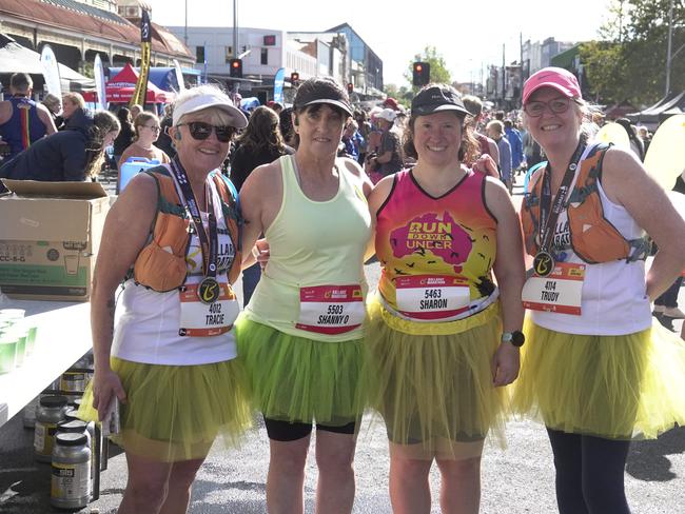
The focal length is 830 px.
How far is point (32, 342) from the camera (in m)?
3.46
